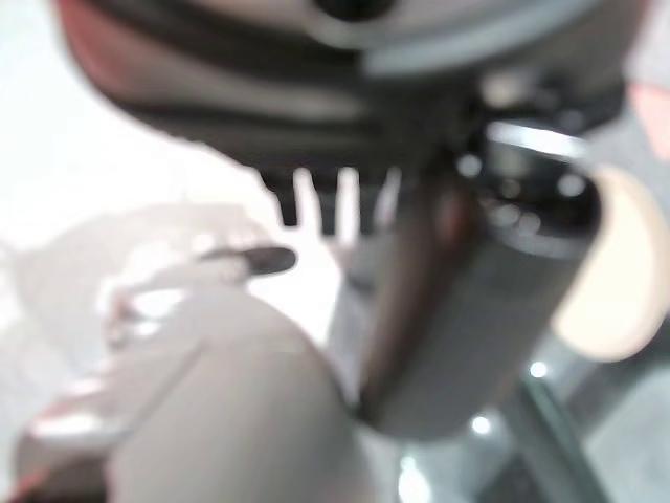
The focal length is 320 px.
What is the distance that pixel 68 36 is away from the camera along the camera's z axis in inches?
1.81

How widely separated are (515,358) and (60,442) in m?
0.12

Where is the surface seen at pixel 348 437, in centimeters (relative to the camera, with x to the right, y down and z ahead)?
(-0.1, 6.4, 11.8)

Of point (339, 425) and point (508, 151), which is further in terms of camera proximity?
point (339, 425)

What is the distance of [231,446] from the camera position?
103 mm

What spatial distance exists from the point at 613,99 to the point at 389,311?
5.4cm

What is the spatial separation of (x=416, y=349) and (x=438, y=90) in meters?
0.05

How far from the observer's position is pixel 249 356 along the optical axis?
12.7 cm

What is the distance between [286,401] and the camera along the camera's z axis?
0.377ft

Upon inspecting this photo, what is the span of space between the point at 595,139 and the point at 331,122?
0.43m

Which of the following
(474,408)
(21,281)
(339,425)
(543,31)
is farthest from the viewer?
(21,281)

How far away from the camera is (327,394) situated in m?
0.12

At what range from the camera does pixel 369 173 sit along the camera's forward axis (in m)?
0.07

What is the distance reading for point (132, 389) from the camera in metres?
0.11

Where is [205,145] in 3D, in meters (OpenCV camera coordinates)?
(-0.028, -0.023, 0.061)

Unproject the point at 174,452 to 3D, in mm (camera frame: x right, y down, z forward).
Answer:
(-55, 59, 100)

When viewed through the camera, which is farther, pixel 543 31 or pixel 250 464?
pixel 250 464

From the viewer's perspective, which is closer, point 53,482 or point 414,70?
point 414,70

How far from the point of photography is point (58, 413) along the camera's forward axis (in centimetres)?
10.2

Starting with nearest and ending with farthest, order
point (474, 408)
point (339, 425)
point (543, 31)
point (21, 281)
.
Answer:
point (543, 31), point (474, 408), point (339, 425), point (21, 281)

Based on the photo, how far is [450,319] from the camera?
0.06 metres

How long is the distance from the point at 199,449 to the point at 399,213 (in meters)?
0.10

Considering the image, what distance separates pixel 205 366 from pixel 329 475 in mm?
61
